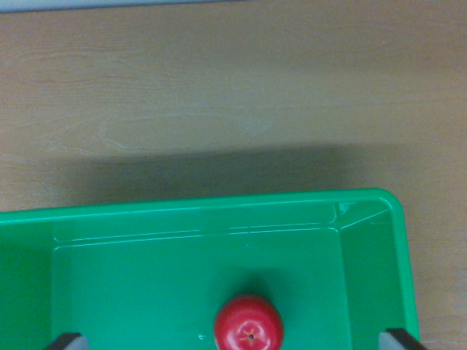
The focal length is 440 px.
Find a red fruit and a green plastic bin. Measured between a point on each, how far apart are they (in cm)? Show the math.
Red fruit: pixel (257, 316), depth ≈ 46.4 cm
Green plastic bin: pixel (140, 276), depth ≈ 53.2 cm
Offset across the image ≈ 13.8 cm
Depth offset = 53.2 − 46.4 = 6.8 cm
Distance = √(offset across the image² + depth offset²) = √(13.8² + 6.8²) = 15.4 cm
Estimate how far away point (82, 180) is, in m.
0.55
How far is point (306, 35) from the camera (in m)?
0.58
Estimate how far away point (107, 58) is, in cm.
57.1
